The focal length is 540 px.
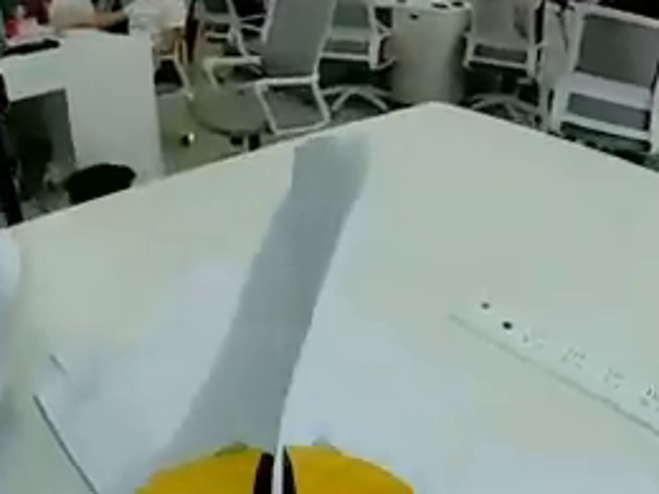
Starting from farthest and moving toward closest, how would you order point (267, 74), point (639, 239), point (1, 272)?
point (267, 74), point (639, 239), point (1, 272)

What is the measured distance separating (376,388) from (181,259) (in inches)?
10.43

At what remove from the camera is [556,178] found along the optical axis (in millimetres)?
783

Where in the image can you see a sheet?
(297, 267)

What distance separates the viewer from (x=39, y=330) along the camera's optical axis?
1.430 feet

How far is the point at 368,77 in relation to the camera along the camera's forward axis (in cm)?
366.5

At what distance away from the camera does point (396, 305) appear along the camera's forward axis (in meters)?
0.50

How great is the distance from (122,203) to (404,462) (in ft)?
1.65

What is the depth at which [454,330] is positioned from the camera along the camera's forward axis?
46.9 cm

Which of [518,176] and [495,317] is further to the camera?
[518,176]

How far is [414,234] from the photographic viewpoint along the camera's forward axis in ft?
2.03

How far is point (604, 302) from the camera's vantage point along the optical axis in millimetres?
502

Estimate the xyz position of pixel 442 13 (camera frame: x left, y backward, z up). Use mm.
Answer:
(-793, -3311, 1554)

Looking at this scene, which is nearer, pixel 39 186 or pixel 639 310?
pixel 639 310

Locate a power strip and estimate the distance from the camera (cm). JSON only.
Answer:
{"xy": [589, 368], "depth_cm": 41.9}

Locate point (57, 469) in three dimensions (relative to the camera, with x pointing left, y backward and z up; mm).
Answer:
(183, -311, -159)

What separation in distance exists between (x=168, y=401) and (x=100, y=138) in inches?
76.33

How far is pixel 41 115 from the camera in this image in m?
1.92

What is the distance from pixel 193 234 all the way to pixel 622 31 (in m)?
1.94
